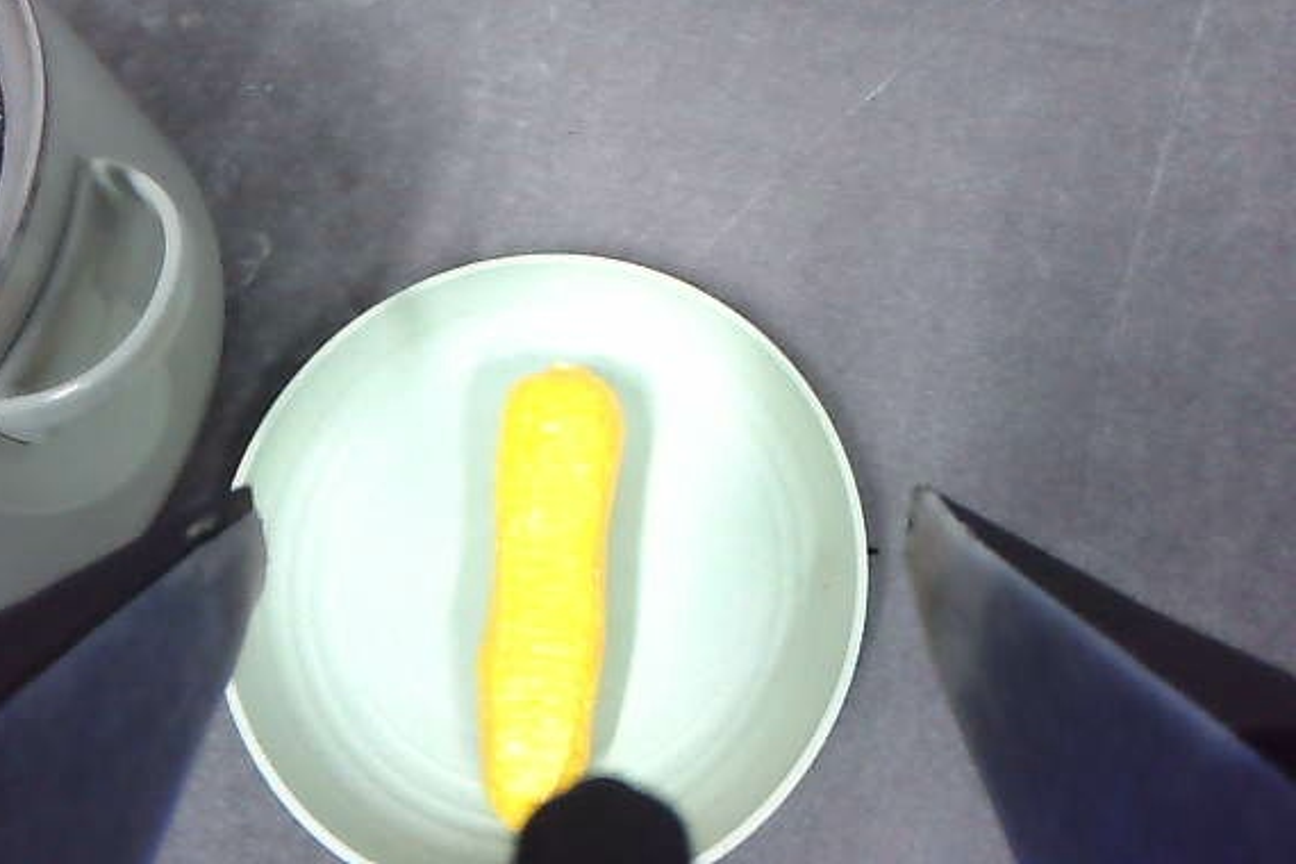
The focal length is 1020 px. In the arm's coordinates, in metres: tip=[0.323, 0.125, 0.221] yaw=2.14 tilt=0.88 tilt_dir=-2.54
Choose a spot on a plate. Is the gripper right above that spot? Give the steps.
Plate: pixel (751, 455)
Spot straight below the gripper: (608, 725)
Gap right in the picture: about 0.048 m
Gap up in the picture: about 0.082 m
Picture right, in the arm's axes = (cos(yaw), sin(yaw)) = (cos(2.14), sin(2.14)) = (-0.539, 0.842)
Picture up, in the arm's axes = (-sin(yaw), cos(yaw)) = (-0.842, -0.539)
Move = gap right * picture right + gap up * picture up = 0.048 * (-0.539, 0.842) + 0.082 * (-0.842, -0.539) = (-0.095, -0.004) m
Goal = tip + move = (0.323, 0.125) + (-0.095, -0.004) = (0.228, 0.121) m
Distance to move = sqrt((-0.095)^2 + (-0.004)^2) = 0.095 m
Lined up (within 0.02 m)? 0.095 >= 0.02, so no
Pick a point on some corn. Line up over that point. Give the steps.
Corn: pixel (549, 571)
Spot straight below the gripper: (608, 725)
Gap right in the picture: about -0.017 m
Gap up in the picture: about 0.037 m
Picture right, in the arm's axes = (cos(yaw), sin(yaw)) = (cos(2.14), sin(2.14)) = (-0.539, 0.842)
Picture up, in the arm's axes = (-sin(yaw), cos(yaw)) = (-0.842, -0.539)
Move = gap right * picture right + gap up * picture up = -0.017 * (-0.539, 0.842) + 0.037 * (-0.842, -0.539) = (-0.022, -0.034) m
Goal = tip + move = (0.323, 0.125) + (-0.022, -0.034) = (0.301, 0.091) m
Distance to move = sqrt((-0.022)^2 + (-0.034)^2) = 0.040 m
Lined up before moving (within 0.02 m)? 0.040 >= 0.02, so no
